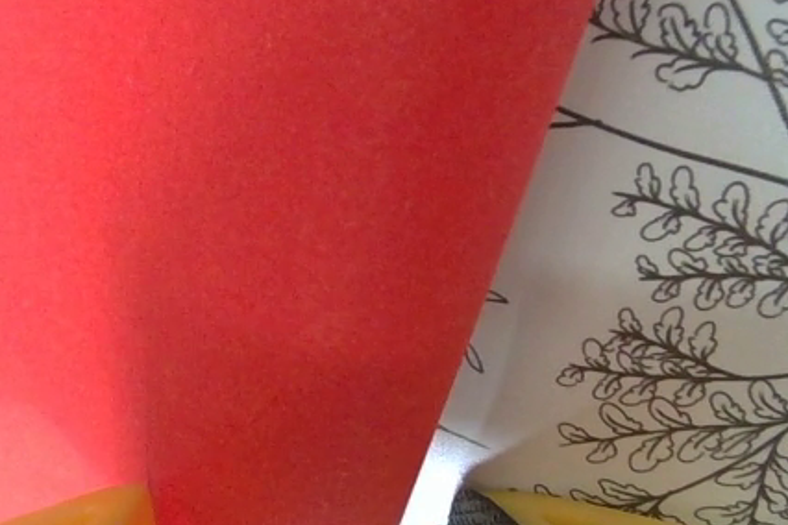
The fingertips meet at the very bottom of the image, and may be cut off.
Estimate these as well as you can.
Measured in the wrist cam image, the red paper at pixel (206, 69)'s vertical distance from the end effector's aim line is 57 millimetres up.
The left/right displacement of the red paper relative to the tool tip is 12 millimetres to the left.
